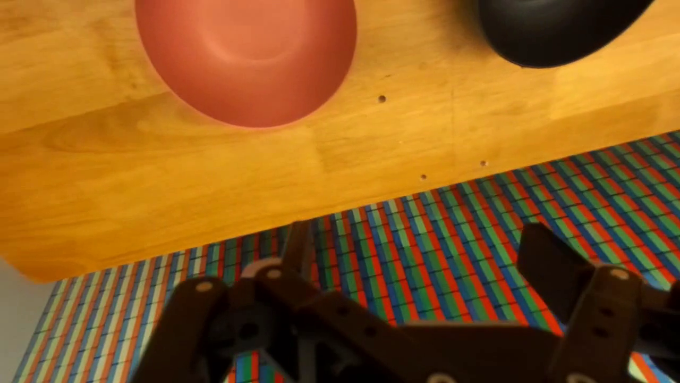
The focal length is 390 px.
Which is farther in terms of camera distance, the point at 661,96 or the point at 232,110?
the point at 661,96

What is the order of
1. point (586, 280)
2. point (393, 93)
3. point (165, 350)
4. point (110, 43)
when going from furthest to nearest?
point (393, 93) > point (110, 43) > point (586, 280) > point (165, 350)

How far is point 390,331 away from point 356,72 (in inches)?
13.88

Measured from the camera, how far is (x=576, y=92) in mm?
456

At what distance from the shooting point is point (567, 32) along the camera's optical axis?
0.374 metres

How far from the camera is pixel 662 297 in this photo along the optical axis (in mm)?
112

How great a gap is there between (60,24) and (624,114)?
2.019 feet

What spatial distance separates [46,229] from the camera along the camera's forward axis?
1.563ft

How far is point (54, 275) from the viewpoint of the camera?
1.738 ft

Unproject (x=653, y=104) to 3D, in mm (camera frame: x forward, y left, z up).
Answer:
(483, -387, 110)

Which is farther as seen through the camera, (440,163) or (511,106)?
(440,163)

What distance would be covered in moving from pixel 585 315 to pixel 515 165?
0.466 metres

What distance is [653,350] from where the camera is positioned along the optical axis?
115 mm

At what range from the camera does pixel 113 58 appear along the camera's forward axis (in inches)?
14.15

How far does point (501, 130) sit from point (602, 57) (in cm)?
12.7

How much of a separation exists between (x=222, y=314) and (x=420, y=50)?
0.360 metres

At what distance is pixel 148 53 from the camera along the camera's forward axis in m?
0.310

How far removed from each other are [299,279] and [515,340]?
2.27 inches

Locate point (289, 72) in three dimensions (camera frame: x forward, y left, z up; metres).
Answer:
(0.381, 0.050, 0.118)

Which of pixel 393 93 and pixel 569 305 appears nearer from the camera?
pixel 569 305

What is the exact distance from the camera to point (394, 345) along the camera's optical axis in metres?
0.078

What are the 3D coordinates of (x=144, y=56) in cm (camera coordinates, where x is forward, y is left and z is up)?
(36.3, 18.2, 12.7)

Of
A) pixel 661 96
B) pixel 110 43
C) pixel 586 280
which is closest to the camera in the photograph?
pixel 586 280
